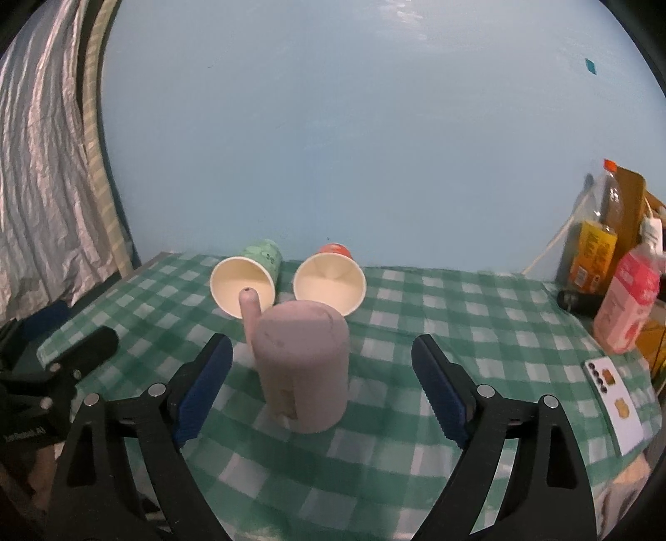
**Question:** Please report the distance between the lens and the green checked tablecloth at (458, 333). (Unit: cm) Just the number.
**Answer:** 28.4

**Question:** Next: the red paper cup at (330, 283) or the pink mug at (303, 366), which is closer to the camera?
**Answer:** pink mug

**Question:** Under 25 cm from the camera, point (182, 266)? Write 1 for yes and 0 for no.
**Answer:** 0

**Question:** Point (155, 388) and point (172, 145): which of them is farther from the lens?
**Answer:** point (172, 145)

